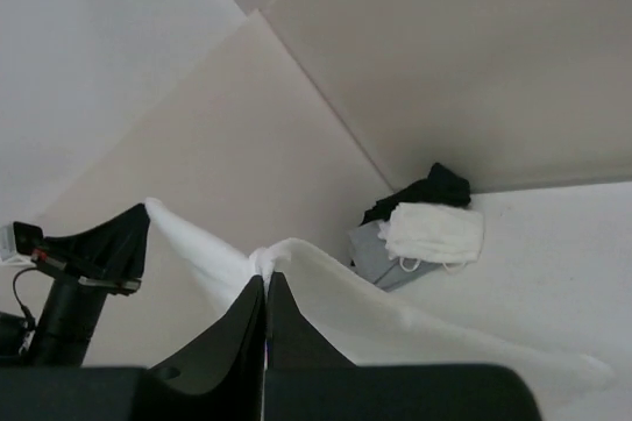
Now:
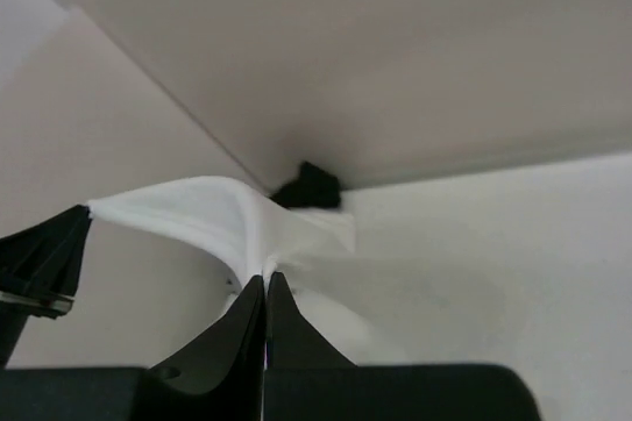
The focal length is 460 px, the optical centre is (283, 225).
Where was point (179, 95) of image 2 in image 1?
[328, 94]
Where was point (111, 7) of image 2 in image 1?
[285, 12]
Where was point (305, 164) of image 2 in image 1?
[436, 166]
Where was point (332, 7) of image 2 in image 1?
[490, 13]
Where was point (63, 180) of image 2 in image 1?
[225, 154]
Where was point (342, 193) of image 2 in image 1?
[473, 195]
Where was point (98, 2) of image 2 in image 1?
[275, 8]
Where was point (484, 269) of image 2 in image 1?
[619, 268]
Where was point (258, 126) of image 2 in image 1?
[398, 125]
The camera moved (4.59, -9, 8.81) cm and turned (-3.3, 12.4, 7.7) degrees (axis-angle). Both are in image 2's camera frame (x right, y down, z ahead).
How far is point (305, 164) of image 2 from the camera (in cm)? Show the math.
Match in image 1: (436, 166)
Lens distortion: small
Corrected for the turn = (436, 166) rotated by (3.3, -12.4, -7.7) degrees = (322, 129)
Shift in y = 129 - 164 = -35 px
Pixels from centre = 129 - 225 = -96 px
Depth = (focal length * move down - pixels from centre * move ahead) / shift = (460 * (-9) - (-96) * 8.81) / (-35) = (-4140 - (-845.76)) / (-35) = -3294.24 / (-35) = 94.1 cm
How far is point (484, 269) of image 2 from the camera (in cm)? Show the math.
Match in image 1: (619, 268)
Lens distortion: small
Corrected for the turn = (619, 268) rotated by (3.3, -12.4, -7.7) degrees = (486, 204)
Shift in y = 204 - 269 = -65 px
Pixels from centre = 204 - 225 = -21 px
Depth = (focal length * move down - pixels from centre * move ahead) / shift = (460 * (-9) - (-21) * 8.81) / (-65) = (-4140 - (-185.01)) / (-65) = -3954.99 / (-65) = 60.8 cm
